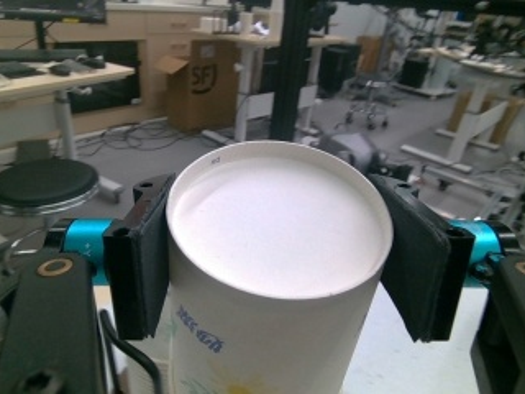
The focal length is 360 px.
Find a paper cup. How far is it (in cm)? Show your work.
Pixel: (279, 220)
Endpoints: (171, 267), (381, 267)
Apparent size = 381 − 171 = 210 px
Real size ≈ 4.4 cm
Distance from the camera = focal length × real size / apparent size = 360 × 4.4 / 210 = 7.5 cm
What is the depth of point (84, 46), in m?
2.282
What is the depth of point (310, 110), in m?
2.863
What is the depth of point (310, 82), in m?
2.731
